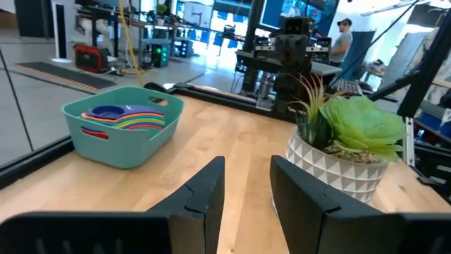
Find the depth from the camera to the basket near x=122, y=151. ~34.5 cm
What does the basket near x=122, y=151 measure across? ~20.5 cm
